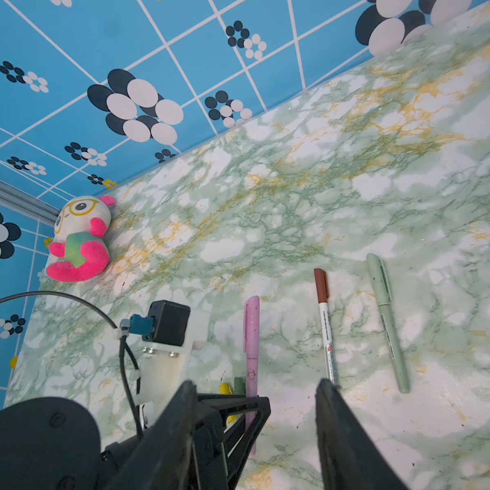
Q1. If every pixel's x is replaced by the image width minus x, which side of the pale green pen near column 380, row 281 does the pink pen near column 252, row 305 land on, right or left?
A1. Right

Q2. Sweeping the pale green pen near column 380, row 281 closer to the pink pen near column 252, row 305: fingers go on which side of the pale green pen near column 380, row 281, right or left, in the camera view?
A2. Right

